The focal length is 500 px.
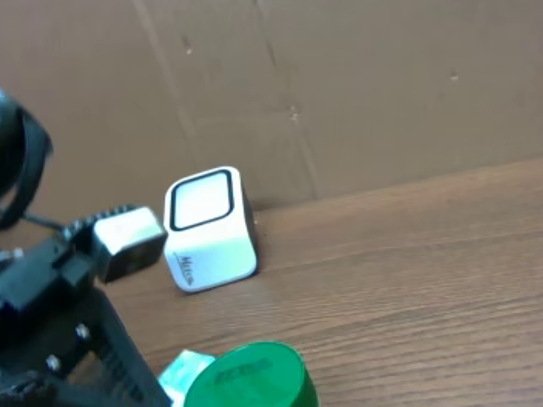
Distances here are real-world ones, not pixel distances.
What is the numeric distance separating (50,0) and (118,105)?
14.2 cm

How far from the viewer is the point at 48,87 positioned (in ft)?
2.263

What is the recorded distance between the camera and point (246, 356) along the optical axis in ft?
0.908

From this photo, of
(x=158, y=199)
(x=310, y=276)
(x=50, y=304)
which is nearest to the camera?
(x=50, y=304)

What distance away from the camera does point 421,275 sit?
17.01 inches

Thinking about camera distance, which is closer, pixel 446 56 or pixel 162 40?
pixel 446 56

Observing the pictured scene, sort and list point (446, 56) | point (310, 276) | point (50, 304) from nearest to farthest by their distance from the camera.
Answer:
point (50, 304), point (310, 276), point (446, 56)

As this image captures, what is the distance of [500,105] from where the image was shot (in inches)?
21.68

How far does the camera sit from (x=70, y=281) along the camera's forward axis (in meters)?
0.267

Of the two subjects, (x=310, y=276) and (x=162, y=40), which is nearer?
(x=310, y=276)

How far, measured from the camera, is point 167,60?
0.630 meters

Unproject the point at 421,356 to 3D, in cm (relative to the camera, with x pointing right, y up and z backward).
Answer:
(10.7, -10.9, -34.4)

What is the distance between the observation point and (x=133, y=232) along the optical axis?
0.321 metres

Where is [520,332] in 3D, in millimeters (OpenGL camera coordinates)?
(174, -90, -332)

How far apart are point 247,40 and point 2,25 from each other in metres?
0.320

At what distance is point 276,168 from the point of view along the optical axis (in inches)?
25.96

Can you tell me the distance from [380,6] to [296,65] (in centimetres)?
11.4

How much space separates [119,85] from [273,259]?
0.310m

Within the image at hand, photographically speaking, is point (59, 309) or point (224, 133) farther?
point (224, 133)

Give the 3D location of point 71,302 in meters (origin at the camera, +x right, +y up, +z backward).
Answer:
(-0.105, -0.053, -0.274)

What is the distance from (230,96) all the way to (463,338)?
41.0 centimetres

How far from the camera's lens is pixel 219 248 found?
51.4 centimetres

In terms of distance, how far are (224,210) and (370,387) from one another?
0.848 ft
